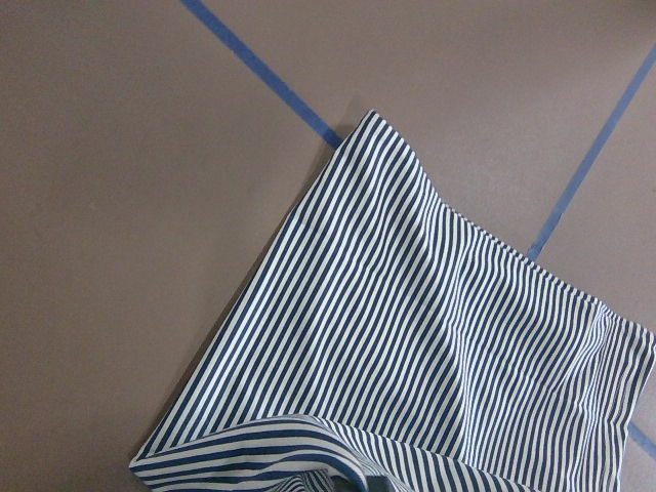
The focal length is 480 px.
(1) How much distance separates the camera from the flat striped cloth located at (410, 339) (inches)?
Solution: 13.0 inches
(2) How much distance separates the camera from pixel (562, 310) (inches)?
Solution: 14.7 inches
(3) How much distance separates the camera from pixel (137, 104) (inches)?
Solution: 11.4 inches
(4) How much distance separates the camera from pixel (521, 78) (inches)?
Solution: 15.4 inches
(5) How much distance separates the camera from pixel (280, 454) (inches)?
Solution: 9.3 inches
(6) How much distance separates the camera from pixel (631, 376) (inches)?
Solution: 15.3 inches
